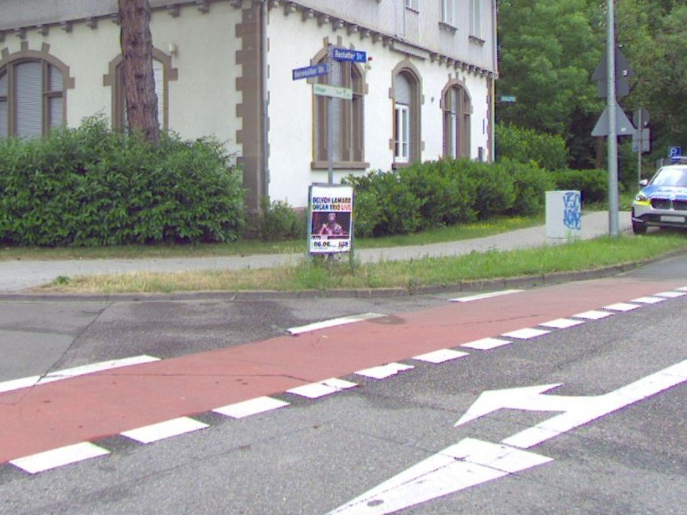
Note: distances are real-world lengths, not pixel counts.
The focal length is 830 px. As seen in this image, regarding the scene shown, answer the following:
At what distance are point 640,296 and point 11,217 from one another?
915 centimetres

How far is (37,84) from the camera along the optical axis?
19003mm

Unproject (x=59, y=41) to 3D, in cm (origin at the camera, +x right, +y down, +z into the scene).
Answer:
(-658, -484, 1834)

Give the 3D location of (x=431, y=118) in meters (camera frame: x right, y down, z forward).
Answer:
(2.51, -3.96, 25.17)

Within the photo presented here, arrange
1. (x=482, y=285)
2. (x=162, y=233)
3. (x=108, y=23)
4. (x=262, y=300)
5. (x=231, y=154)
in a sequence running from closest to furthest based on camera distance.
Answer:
(x=262, y=300)
(x=482, y=285)
(x=162, y=233)
(x=231, y=154)
(x=108, y=23)

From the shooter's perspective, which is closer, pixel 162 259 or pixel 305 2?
pixel 162 259

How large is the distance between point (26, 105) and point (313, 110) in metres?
7.12

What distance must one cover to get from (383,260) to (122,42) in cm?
592

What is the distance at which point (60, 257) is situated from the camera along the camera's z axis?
12.5 metres

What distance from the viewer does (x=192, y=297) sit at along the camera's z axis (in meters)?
9.87

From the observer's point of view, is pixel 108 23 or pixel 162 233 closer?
pixel 162 233

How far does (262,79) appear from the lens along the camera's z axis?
16286 millimetres

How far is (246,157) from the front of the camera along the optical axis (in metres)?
16.4

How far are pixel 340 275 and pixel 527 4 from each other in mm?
41452

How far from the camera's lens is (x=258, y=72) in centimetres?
1621

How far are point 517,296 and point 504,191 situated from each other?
11.9 metres

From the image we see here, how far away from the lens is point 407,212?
17503 mm

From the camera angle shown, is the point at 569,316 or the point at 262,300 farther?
the point at 262,300

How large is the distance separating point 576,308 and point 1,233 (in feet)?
28.5

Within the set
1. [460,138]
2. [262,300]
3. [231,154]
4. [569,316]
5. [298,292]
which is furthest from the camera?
[460,138]

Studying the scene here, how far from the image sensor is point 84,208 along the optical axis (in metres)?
13.2

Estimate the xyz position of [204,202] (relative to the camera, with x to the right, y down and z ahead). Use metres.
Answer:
(-2.31, -0.87, 13.74)

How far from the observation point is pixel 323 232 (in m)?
11.2
